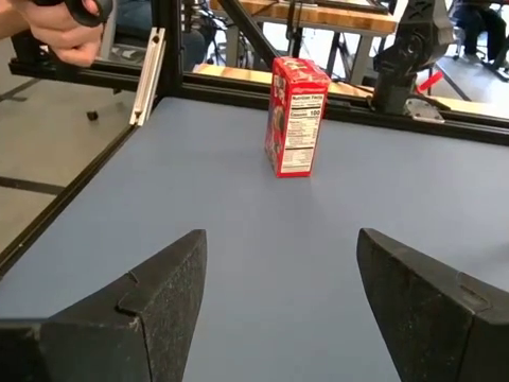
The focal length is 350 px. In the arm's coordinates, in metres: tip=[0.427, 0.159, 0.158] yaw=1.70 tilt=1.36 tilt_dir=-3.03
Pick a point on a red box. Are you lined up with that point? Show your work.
Red box: at (300, 81)
Going straight down, the gripper lands: below the image
Gap right in the image ≈ 0.033 m
Gap up in the image ≈ 0.266 m
Image right, in the arm's axes = (cos(yaw), sin(yaw)) = (cos(1.70), sin(1.70)) = (-0.129, 0.992)
Image up, in the arm's axes = (-sin(yaw), cos(yaw)) = (-0.992, -0.129)
Move = gap right · image right + gap up · image up = 0.033 · (-0.129, 0.992) + 0.266 · (-0.992, -0.129) = (-0.268, -0.002) m
Target = tip + move = (0.427, 0.159) + (-0.268, -0.002) = (0.159, 0.157) m
Distance to move = √((-0.268)² + (-0.002)²) = 0.268 m
Lined up (within 0.02 m)? 0.268 ≥ 0.02, so no
